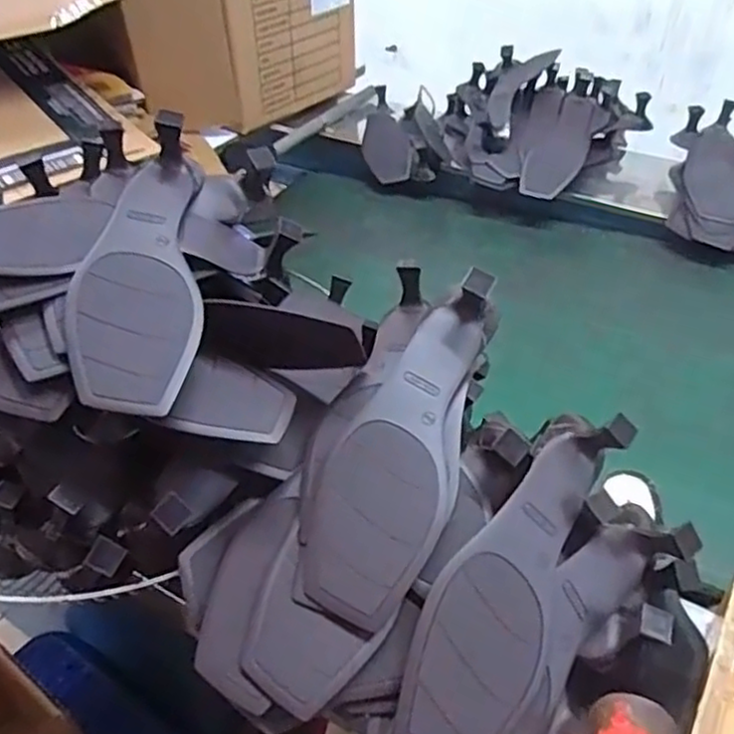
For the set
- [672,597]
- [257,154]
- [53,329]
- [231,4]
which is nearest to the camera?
[53,329]

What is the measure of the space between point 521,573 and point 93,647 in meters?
0.84

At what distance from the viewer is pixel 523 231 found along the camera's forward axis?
3.312 feet

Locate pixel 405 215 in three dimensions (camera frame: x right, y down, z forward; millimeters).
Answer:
(57, -227, 1057)

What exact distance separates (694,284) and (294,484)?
26.21 inches

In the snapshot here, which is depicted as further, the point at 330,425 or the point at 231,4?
the point at 231,4

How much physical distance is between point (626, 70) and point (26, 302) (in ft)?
5.31

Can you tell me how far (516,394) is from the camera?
759 mm

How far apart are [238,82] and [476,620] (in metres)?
0.94

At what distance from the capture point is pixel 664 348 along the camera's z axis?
810 millimetres

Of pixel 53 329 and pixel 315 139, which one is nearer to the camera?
pixel 53 329

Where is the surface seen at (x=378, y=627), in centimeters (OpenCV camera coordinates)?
(0.7, 15.4, 42.0)

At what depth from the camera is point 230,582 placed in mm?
446

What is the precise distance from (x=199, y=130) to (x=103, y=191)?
615mm

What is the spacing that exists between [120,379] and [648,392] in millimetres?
578

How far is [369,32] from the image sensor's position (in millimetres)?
2029

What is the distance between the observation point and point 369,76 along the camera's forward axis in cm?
203.8

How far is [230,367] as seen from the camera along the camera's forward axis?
48.4 cm

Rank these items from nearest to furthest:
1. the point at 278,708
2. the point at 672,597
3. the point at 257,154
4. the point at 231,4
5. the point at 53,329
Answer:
the point at 278,708, the point at 53,329, the point at 672,597, the point at 231,4, the point at 257,154

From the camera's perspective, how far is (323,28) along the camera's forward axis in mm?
1184

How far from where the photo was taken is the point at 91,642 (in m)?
1.05

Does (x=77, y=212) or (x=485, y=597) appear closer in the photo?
(x=485, y=597)

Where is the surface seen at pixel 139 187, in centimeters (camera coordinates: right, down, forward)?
(-17.1, -13.5, 53.1)
